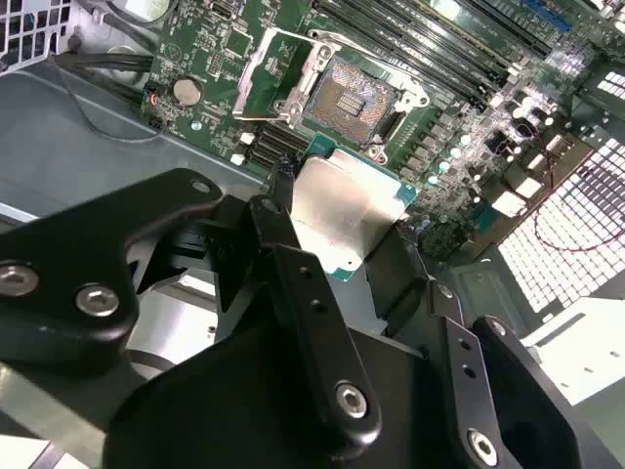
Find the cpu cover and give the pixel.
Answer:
(276, 70)

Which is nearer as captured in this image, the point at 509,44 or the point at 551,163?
the point at 509,44

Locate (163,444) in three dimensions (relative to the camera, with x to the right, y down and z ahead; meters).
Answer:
(-0.021, 0.030, 0.054)

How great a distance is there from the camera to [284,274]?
0.281ft

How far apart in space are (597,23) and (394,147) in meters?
0.149

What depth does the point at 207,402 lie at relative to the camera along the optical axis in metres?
0.063

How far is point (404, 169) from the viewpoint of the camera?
0.320 m

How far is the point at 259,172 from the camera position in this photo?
330 mm

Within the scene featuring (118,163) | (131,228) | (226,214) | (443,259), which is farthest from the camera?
(443,259)

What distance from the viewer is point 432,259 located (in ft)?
1.234

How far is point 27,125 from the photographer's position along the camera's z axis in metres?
0.241

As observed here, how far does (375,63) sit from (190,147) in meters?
0.159

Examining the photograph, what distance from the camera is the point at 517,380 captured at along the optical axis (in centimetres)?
9.8

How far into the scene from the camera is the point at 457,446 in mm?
67

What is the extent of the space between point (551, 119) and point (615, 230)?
9.7 cm

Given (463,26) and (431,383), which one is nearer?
(431,383)

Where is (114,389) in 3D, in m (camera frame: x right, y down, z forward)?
(-0.032, 0.025, 0.062)

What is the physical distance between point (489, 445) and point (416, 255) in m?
0.073
